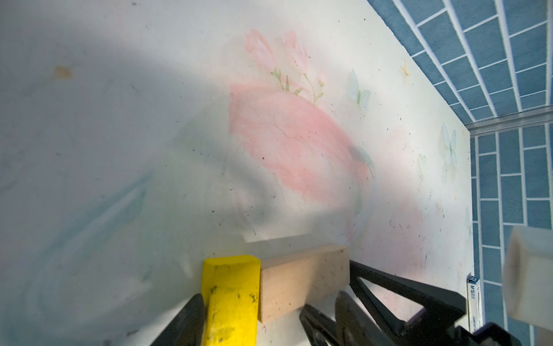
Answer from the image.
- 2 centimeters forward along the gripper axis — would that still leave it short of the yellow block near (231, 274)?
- No.
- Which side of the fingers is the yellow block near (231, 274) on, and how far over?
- Roughly 2 centimeters left for the yellow block near (231, 274).
